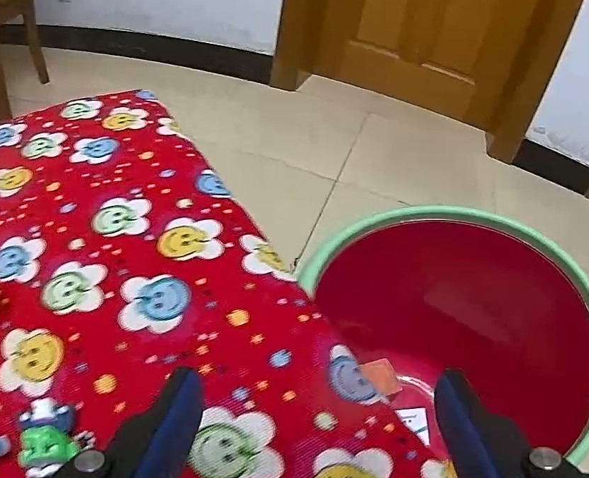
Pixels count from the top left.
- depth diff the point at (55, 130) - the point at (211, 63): -133.8 cm.
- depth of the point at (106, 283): 21.9 cm.
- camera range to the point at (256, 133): 139.3 cm.
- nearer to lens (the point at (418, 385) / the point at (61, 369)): The point at (61, 369).
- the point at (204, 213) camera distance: 26.6 cm.
